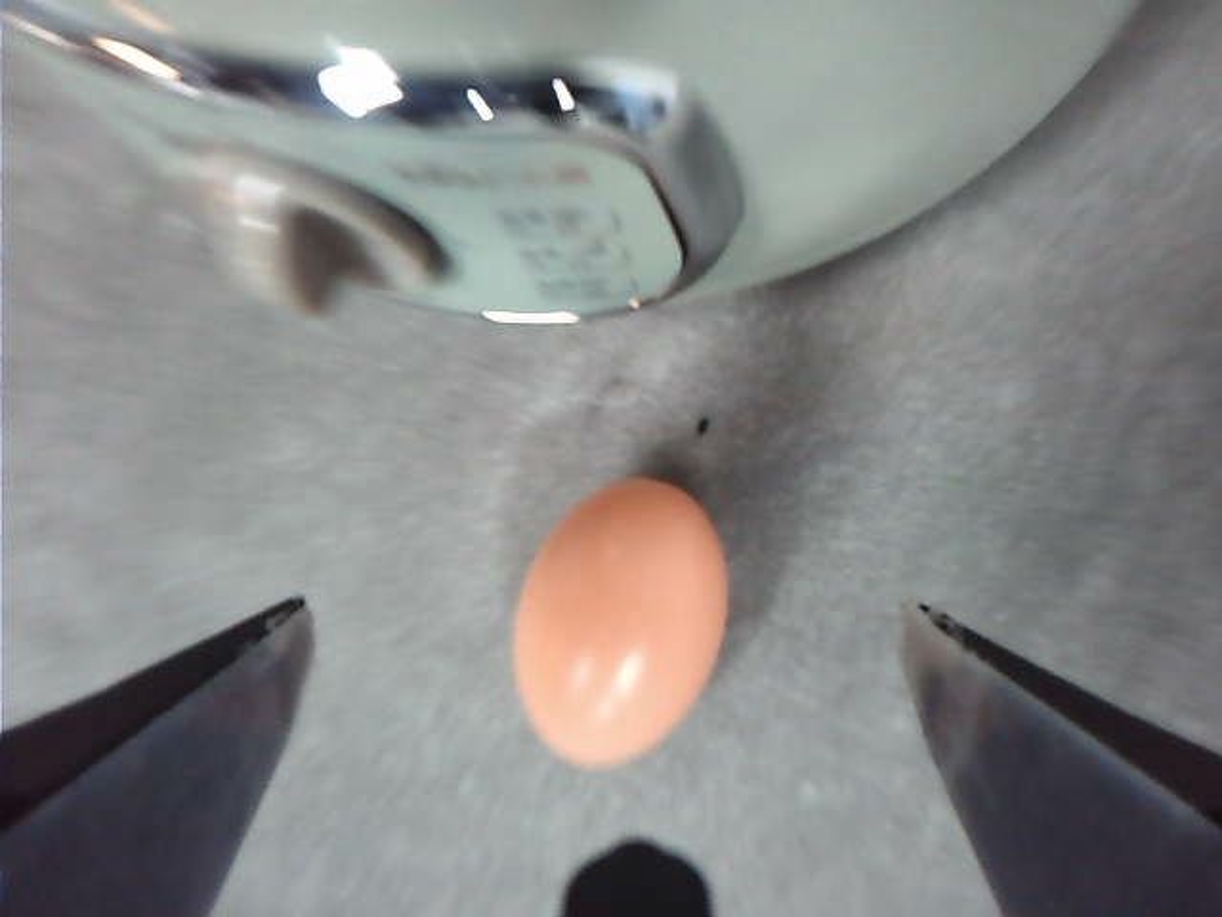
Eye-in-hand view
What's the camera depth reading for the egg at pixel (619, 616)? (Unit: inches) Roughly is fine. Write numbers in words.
seven inches

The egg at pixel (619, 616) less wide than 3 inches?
yes

